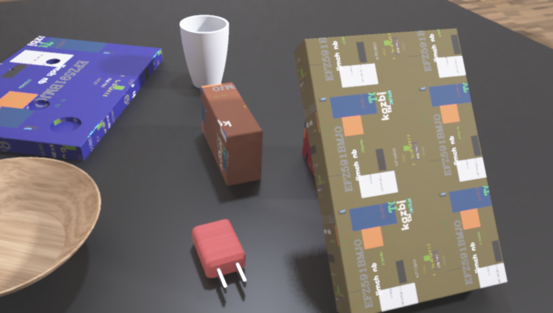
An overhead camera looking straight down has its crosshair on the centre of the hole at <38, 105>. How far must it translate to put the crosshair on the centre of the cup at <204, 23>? about 0.171 m
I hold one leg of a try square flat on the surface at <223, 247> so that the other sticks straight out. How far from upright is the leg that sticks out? about 0°
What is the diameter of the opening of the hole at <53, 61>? about 0.015 m
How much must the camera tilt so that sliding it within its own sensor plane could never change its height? about 54°
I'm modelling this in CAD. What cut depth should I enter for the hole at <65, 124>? about 0.005 m
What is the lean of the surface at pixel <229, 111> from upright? about 90°
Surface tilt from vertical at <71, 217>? about 49°
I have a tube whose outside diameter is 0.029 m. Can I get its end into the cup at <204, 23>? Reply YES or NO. YES
